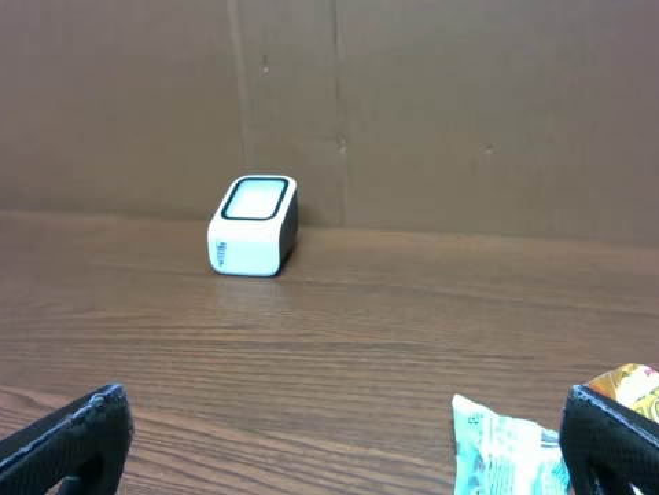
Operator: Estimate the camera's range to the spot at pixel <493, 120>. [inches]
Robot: 21.4 in.
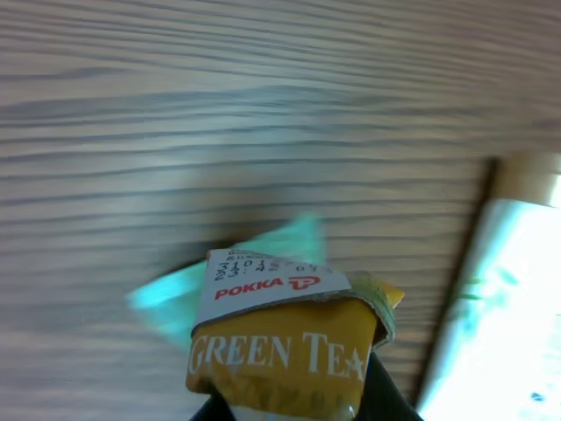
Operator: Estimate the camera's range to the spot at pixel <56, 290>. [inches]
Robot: 7.1 in.
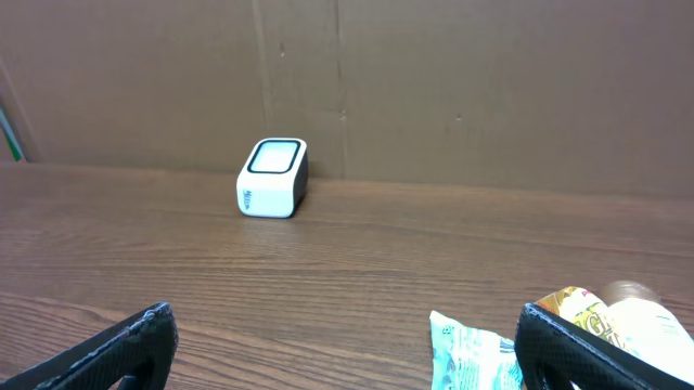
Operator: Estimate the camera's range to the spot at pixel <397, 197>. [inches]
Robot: 22.7 in.
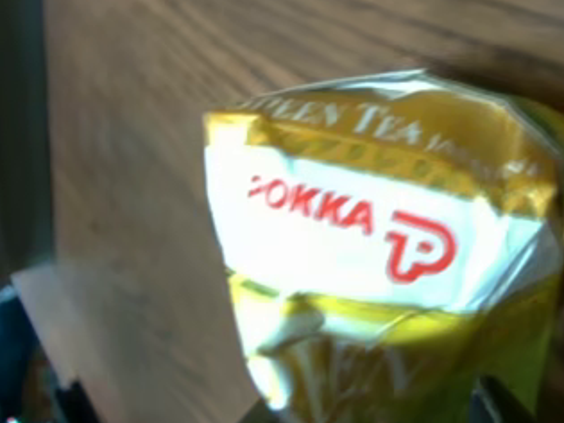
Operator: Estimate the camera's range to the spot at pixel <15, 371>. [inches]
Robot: 70.7 in.
